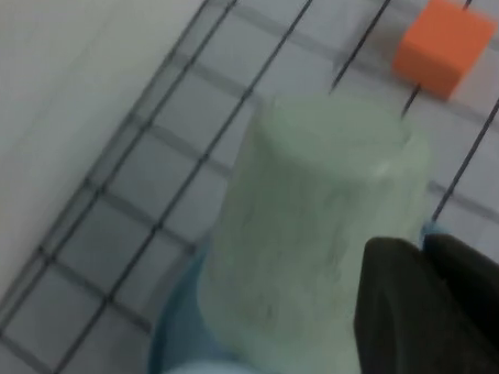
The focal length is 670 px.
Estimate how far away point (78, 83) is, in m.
0.346
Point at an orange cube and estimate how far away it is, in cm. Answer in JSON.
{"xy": [446, 39], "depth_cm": 36.6}
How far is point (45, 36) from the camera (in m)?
0.299
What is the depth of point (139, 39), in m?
0.381
